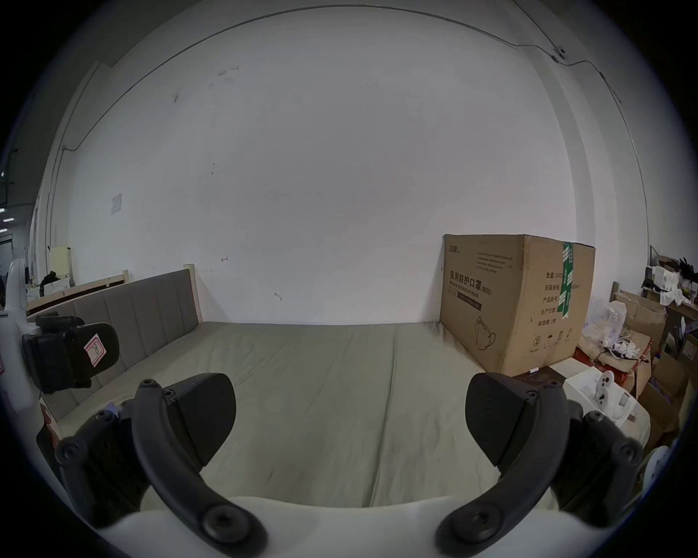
Give me the depth of the point at (245, 321). In inches, please.
45 inches.
Depth reading at the point at (291, 400) in inches?
21 inches.
Which is more close to camera, the point at (501, 304) or the point at (412, 164)?
The point at (501, 304).
In this picture, how far from the camera is the point at (518, 242) in inches?
19 inches.
From the point at (501, 304), how far is the point at (201, 205) in inches?
63 inches.
What is the depth value of the point at (496, 172) in inches?
38 inches.
Give me the depth of the point at (201, 205). In inches, please.
40 inches.
